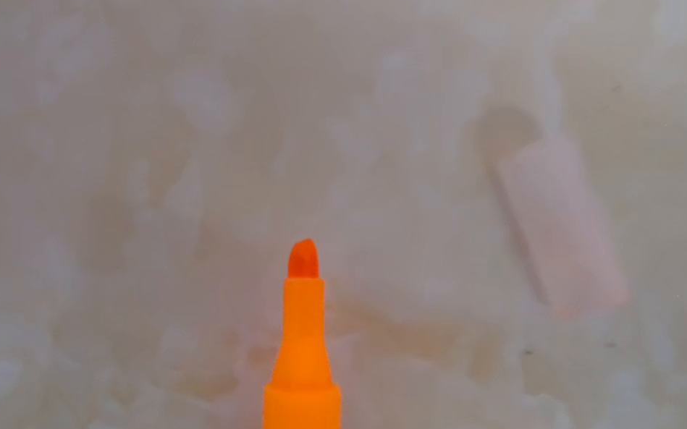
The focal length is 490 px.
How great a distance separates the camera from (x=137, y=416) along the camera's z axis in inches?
4.08

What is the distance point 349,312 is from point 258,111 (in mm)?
49

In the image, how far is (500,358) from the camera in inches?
4.50

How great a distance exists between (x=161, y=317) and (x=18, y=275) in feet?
0.114

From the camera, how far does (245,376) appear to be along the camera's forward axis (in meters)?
0.107

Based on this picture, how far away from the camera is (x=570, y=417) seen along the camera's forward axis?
0.114 metres

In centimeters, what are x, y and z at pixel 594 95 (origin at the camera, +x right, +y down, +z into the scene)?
(5.8, -2.5, 12.5)

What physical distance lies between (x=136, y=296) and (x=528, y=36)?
0.357ft

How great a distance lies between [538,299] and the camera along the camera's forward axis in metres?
0.117

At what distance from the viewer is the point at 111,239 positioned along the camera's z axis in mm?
109

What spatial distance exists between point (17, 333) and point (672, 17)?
6.68 inches

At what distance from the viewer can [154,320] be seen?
10.7 cm

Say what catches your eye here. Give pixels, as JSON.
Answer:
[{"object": "clear pen cap", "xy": [558, 222]}, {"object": "orange pen", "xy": [300, 410]}]

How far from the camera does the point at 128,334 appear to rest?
0.106 metres

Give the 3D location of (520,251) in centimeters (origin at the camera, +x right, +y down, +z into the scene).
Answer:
(4.0, 0.9, 11.8)
